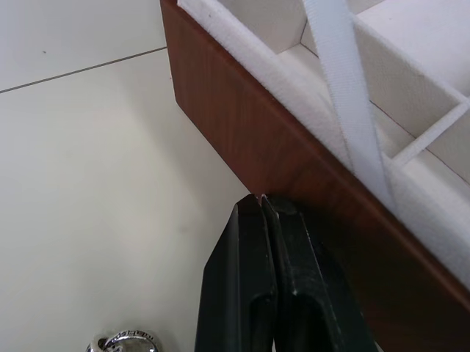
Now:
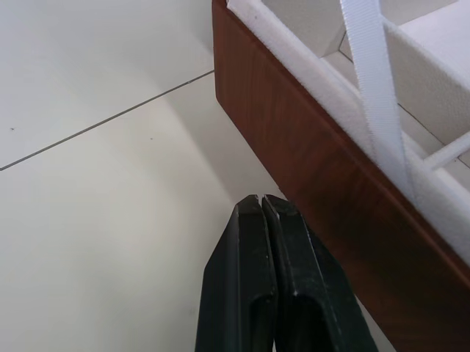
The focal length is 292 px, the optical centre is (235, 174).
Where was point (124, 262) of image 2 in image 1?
[134, 185]
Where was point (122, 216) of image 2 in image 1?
[137, 147]
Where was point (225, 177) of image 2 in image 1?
hidden
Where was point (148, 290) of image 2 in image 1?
[152, 211]
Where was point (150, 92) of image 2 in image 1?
hidden
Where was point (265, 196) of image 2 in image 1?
on the gripper
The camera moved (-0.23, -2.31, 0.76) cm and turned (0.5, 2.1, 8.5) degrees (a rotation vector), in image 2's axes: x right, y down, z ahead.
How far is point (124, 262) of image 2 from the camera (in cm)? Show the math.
Same point in image 1: (134, 185)
Lens distortion: small
Corrected for the turn = (134, 185) rotated by (-0.5, -2.1, -8.5) degrees = (125, 204)
Parallax in y = 204 - 262 = -58 px
Pixels from centre = 204 - 174 = 30 px
Depth = (focal length * move down - pixels from centre * move ahead) / parallax = (292 * (-2.31) - 30 * 0.76) / (-58) = (-674.52 - 22.8) / (-58) = -697.32 / (-58) = 12.0 cm
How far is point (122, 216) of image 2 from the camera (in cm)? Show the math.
Same point in image 1: (137, 147)
Lens distortion: small
Corrected for the turn = (137, 147) rotated by (-0.5, -2.1, -8.5) degrees = (122, 165)
Parallax in y = 165 - 216 = -51 px
Pixels from centre = 165 - 174 = -9 px
Depth = (focal length * move down - pixels from centre * move ahead) / parallax = (292 * (-2.31) - (-9) * 0.76) / (-51) = (-674.52 - (-6.84)) / (-51) = -667.68 / (-51) = 13.1 cm
